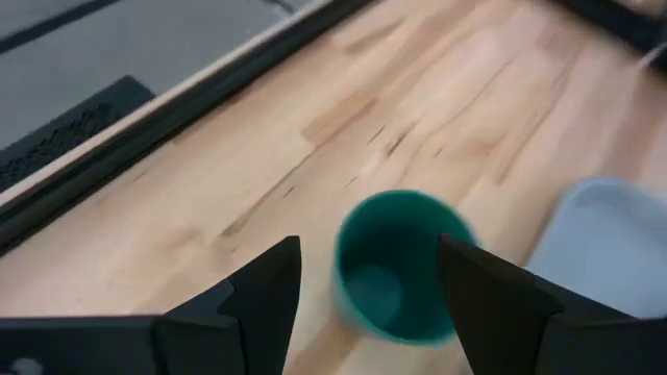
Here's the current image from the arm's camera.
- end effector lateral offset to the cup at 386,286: 1.1 in to the right
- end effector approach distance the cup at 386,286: 5.0 in
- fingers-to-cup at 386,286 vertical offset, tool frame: 4.1 in down
